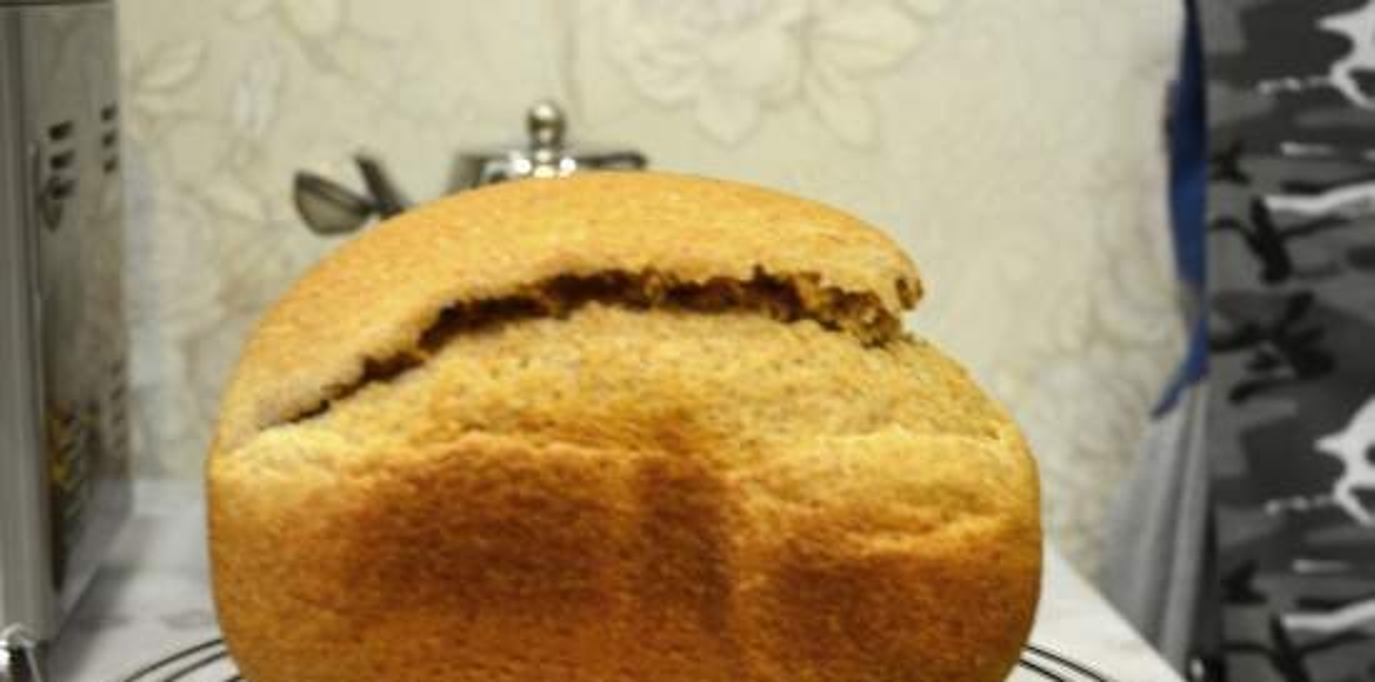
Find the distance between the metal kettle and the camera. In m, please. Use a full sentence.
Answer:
Looking through the camera, the metal kettle is about 1.38m away.
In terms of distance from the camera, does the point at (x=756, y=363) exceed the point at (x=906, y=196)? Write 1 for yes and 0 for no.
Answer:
0
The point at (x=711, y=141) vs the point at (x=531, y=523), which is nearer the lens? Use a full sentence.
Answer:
In the depth comparison of the point at (x=711, y=141) and the point at (x=531, y=523), the closer one is the point at (x=531, y=523).
